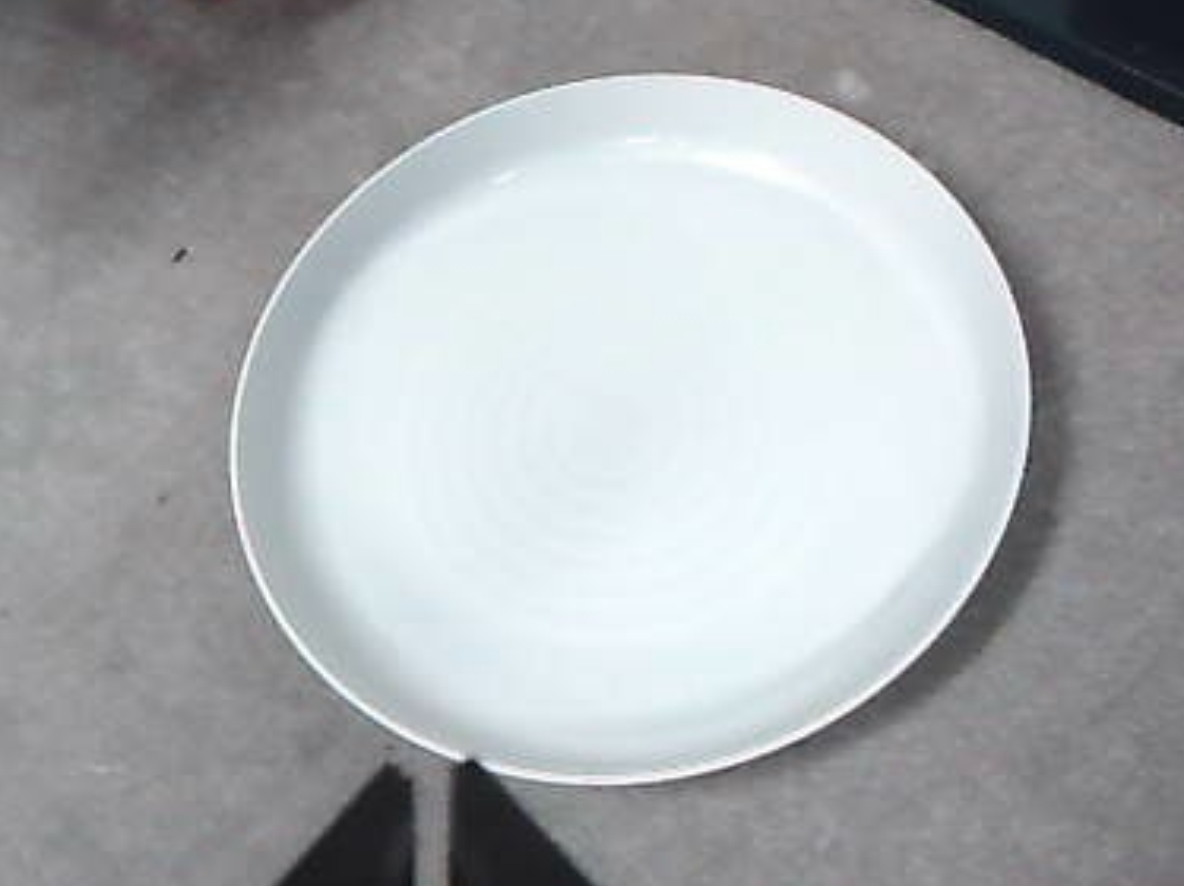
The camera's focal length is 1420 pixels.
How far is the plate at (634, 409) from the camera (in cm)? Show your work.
True span: about 18.5 cm
Edge pixels: (232, 430), (1027, 430)
Span in the image = 1027 - 232 = 795 px
Distance from the camera = focal length * true span / span in the image = 1420 * 18.5 / 795 = 33.0 cm
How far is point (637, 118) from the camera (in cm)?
37.5
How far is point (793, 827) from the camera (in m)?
0.301
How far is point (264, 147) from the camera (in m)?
0.419
